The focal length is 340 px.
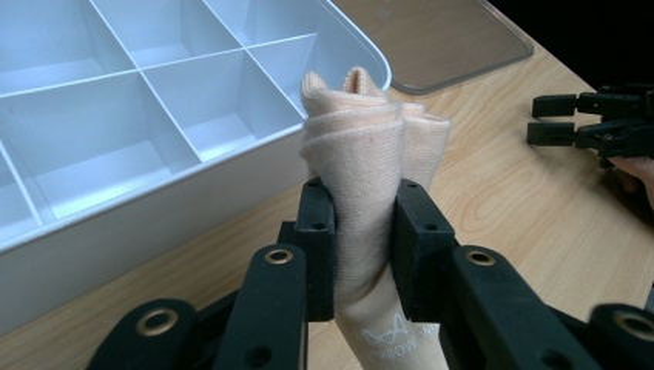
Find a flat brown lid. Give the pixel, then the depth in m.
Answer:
(431, 30), 0.415 m

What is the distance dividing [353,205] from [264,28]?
0.235 metres

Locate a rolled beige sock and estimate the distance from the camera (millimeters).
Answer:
(369, 178), 86 millimeters

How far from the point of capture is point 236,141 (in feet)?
0.748

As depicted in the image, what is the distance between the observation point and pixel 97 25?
0.617 ft

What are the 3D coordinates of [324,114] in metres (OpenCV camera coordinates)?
(-0.001, -0.018, 0.086)

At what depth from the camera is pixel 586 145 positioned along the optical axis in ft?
1.023

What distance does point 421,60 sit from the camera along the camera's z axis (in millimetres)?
366

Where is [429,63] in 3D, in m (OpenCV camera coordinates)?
(0.113, -0.135, 0.369)

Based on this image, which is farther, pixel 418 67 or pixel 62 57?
pixel 418 67

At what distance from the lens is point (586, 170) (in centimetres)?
36.1

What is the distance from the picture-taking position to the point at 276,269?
0.065m

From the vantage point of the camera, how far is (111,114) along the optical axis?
0.571 feet

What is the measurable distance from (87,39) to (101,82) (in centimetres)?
8.8

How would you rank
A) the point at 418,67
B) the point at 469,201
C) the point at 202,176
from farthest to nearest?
the point at 418,67 → the point at 469,201 → the point at 202,176

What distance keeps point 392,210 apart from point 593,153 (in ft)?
1.359

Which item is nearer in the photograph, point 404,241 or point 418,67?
point 404,241

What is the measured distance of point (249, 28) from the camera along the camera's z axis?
0.930 feet

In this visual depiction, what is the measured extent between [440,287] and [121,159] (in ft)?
0.630
